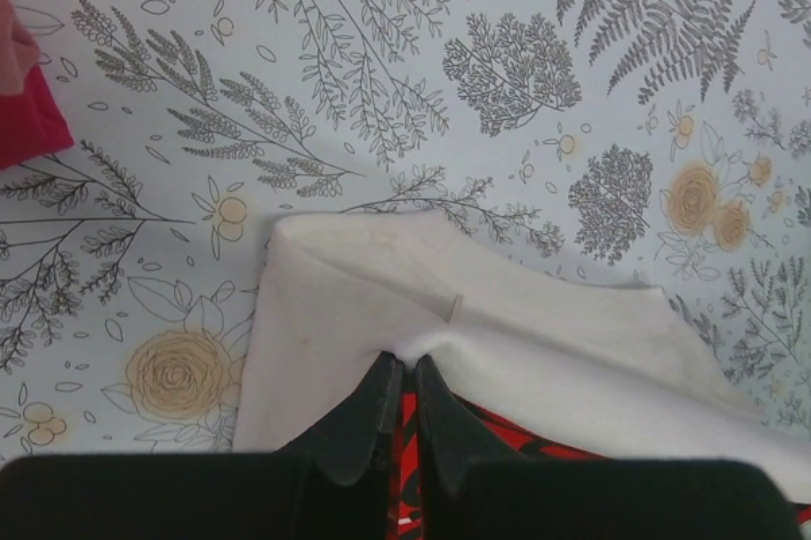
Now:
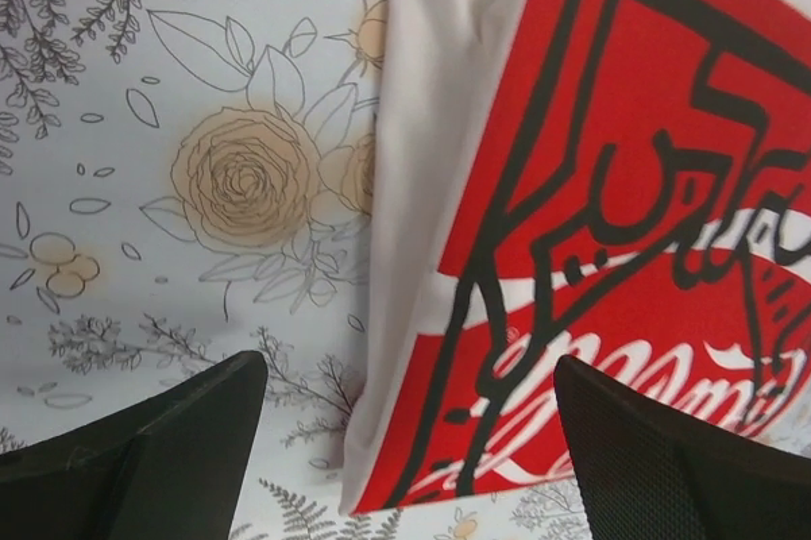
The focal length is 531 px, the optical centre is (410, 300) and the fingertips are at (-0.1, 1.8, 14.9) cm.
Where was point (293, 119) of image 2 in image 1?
[214, 338]
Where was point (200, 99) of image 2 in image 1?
[152, 325]
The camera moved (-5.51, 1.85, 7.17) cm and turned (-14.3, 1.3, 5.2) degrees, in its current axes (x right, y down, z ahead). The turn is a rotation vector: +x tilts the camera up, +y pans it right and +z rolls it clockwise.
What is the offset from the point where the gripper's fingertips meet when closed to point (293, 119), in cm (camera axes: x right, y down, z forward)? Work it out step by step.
In image 1: (214, 338)
Lens distortion: small
With the camera's turn undone = (214, 338) rotated by (14.3, -1.3, -5.2) degrees = (197, 223)
Shift in y = 223 - 119 = 104 px
Pixels from centre = 223 - 300 = -77 px
Depth = (focal length * move down - pixels from centre * move ahead) / shift = (531 * 1.85 - (-77) * 7.17) / 104 = (982.35 - (-552.09)) / 104 = 1534.44 / 104 = 14.8 cm
Right of the camera = (x - centre x) * depth / focal length = (293 - 410) * 14.8 / 531 = -3.3 cm
Down from the camera = (y - centre y) * depth / focal length = (119 - 300) * 14.8 / 531 = -5.0 cm
From the fingertips = (right, down, depth) - fingertips = (-3.3, -5.0, 14.8) - (-0.1, 1.8, 14.9) = (-3.2, -6.8, -0.1) cm
Would the fingertips close on that exact spot? no
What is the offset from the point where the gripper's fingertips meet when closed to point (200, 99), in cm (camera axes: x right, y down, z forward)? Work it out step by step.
In image 1: (152, 325)
Lens distortion: small
With the camera's turn undone = (152, 325) rotated by (14.3, -1.3, -5.2) degrees = (130, 215)
Shift in y = 215 - 99 = 116 px
Pixels from centre = 215 - 300 = -85 px
Depth = (focal length * move down - pixels from centre * move ahead) / shift = (531 * 1.85 - (-85) * 7.17) / 116 = (982.35 - (-609.45)) / 116 = 1591.8 / 116 = 13.7 cm
Right of the camera = (x - centre x) * depth / focal length = (200 - 410) * 13.7 / 531 = -5.4 cm
Down from the camera = (y - centre y) * depth / focal length = (99 - 300) * 13.7 / 531 = -5.2 cm
From the fingertips = (right, down, depth) - fingertips = (-5.4, -5.2, 13.7) - (-0.1, 1.8, 14.9) = (-5.3, -7.0, -1.2) cm
Would the fingertips close on that exact spot? no
